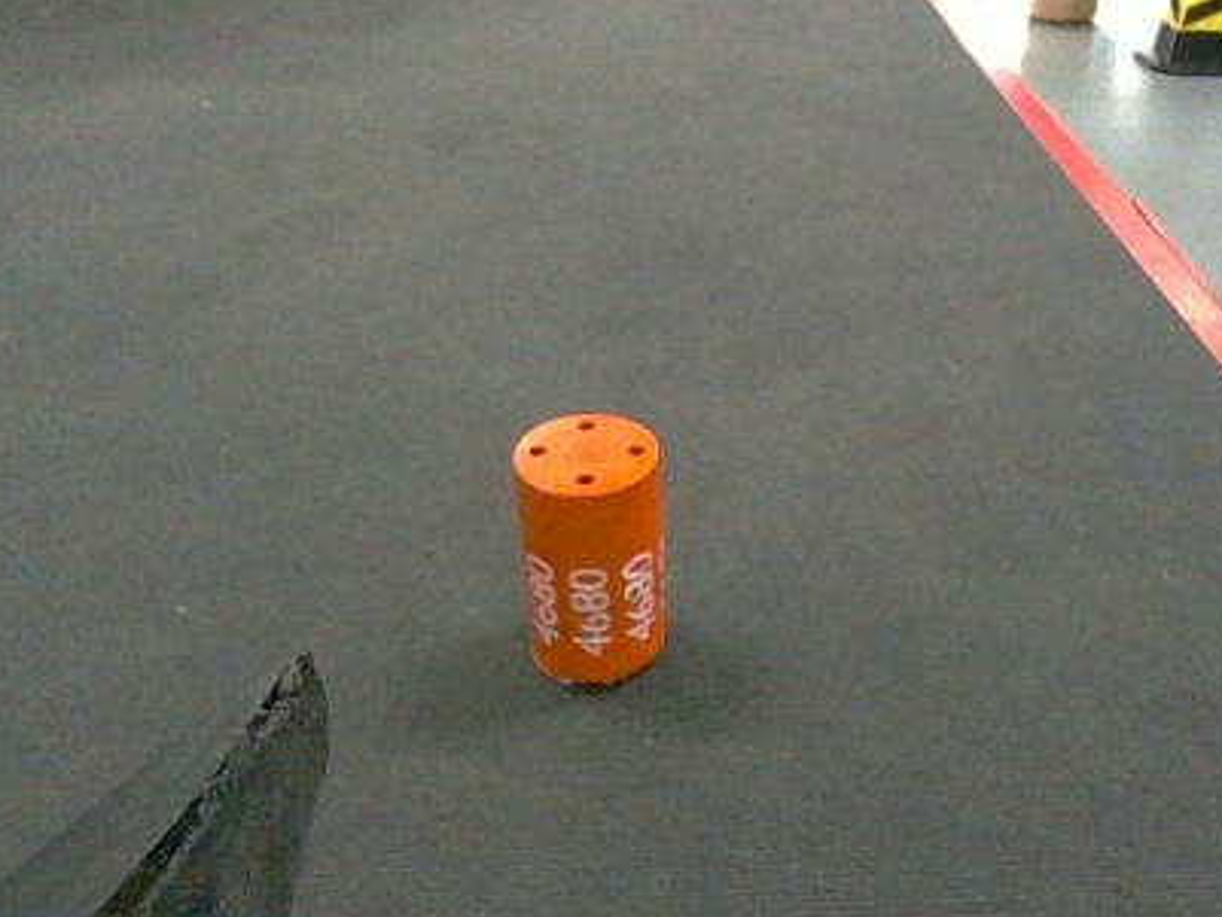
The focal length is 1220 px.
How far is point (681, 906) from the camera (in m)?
0.323
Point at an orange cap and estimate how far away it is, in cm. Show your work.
Pixel: (589, 546)
Opposite edges: (585, 412), (598, 686)
Apparent span = sqrt((598 - 585)^2 + (686 - 412)^2) = 274 px
True span ≈ 8.8 cm
Depth = focal length * true span / apparent span = 1220 * 8.8 / 274 = 39.2 cm
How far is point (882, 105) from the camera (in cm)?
98.0
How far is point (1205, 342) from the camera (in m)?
0.615
